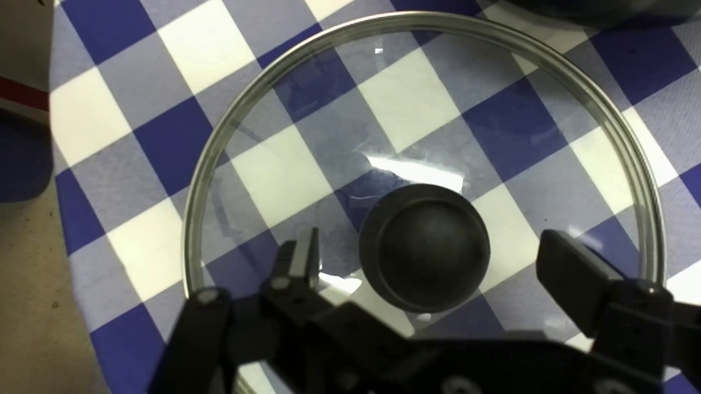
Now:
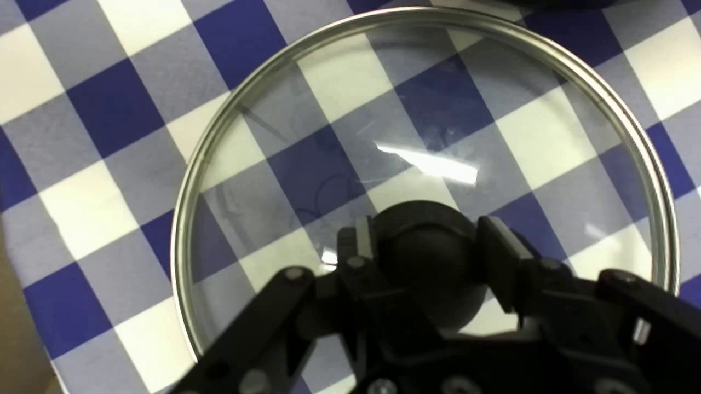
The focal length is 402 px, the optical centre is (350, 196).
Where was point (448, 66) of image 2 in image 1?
[516, 90]
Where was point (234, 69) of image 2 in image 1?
[299, 102]
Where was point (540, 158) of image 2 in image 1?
[618, 181]
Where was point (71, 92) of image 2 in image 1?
[137, 131]
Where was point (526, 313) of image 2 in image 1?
on the gripper
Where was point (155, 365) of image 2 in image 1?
out of view
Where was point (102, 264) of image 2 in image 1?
[168, 305]
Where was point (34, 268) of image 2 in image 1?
[102, 311]
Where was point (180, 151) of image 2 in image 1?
[246, 187]
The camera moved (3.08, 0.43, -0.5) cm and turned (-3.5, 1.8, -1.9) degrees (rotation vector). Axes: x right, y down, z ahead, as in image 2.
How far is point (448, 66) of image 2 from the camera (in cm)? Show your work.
Match in image 1: (516, 90)
Lens distortion: small
Without the rotation = (516, 90) rotated by (3.5, -1.8, 1.9) degrees = (508, 70)
Shift in x = 508 - 448 = 60 px
Pixels from centre = 508 - 350 = 158 px
Depth = (focal length * move right - pixels from centre * move ahead) / shift = (402 * 3.08 - 158 * (-0.5)) / 60 = (1238.16 - (-79)) / 60 = 1317.16 / 60 = 22.0 cm
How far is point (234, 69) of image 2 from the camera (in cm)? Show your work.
Match in image 1: (299, 102)
Lens distortion: small
Without the rotation = (299, 102) rotated by (3.5, -1.8, 1.9) degrees = (289, 73)
Shift in x = 289 - 234 = 55 px
Pixels from centre = 289 - 350 = -61 px
Depth = (focal length * move right - pixels from centre * move ahead) / shift = (402 * 3.08 - (-61) * (-0.5)) / 55 = (1238.16 - 30.5) / 55 = 1207.66 / 55 = 22.0 cm
